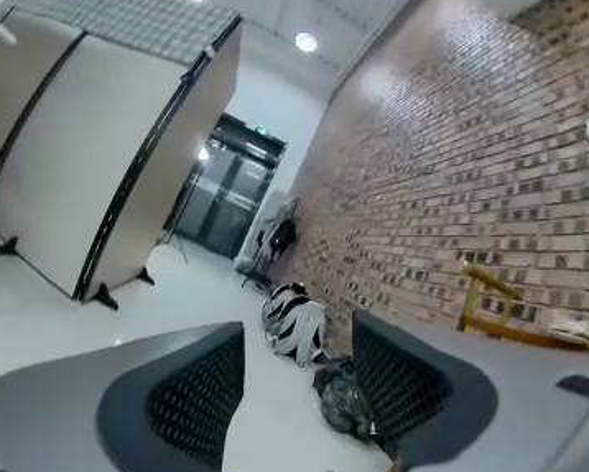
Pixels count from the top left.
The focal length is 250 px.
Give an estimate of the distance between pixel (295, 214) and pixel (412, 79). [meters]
2.76 meters
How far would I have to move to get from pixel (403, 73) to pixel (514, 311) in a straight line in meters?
2.70 meters
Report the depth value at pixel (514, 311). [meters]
0.67 meters
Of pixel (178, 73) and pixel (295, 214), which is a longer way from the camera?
pixel (295, 214)
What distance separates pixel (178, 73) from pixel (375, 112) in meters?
2.38 meters
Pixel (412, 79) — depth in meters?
2.05 meters
